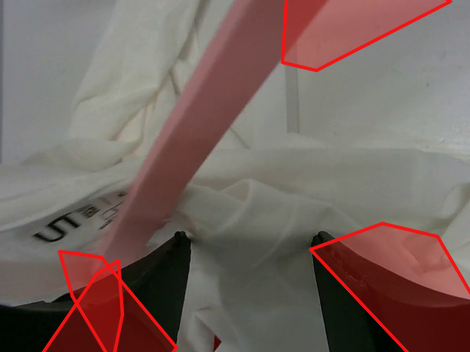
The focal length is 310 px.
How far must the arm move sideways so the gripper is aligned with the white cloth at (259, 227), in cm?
Looks like 0.4cm right.
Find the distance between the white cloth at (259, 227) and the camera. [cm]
Roughly 14.6cm from the viewpoint.
